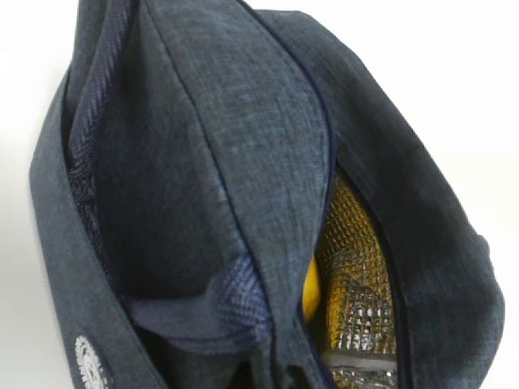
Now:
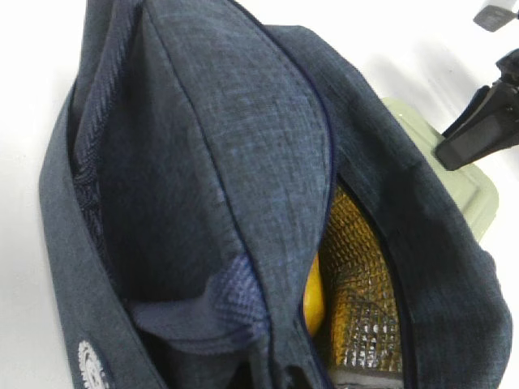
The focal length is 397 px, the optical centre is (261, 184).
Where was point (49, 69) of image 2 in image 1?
[42, 57]
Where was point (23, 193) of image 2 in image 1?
[18, 183]
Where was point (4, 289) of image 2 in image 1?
[1, 279]
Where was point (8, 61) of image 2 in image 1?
[0, 50]
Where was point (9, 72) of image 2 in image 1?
[1, 60]
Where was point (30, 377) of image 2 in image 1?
[28, 366]
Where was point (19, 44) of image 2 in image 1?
[11, 32]
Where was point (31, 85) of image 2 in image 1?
[24, 74]
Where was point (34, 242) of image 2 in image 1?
[30, 232]
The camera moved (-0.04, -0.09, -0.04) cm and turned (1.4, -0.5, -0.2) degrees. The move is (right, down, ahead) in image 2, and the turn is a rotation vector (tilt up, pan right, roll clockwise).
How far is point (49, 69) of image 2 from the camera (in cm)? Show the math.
Match in image 1: (42, 57)
Lens distortion: small
Corrected for the turn = (42, 57) rotated by (-1.4, 0.5, 0.2) degrees = (49, 67)
Parallax in y = 67 - 69 = -2 px, too small to triangulate
Estimated depth ≈ 34.1 cm
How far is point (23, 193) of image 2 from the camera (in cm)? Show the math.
Match in image 1: (18, 183)
Lens distortion: small
Corrected for the turn = (18, 183) rotated by (-1.4, 0.5, 0.2) degrees = (23, 192)
Parallax in y = 192 - 193 = -1 px, too small to triangulate
Estimated depth ≈ 30.2 cm
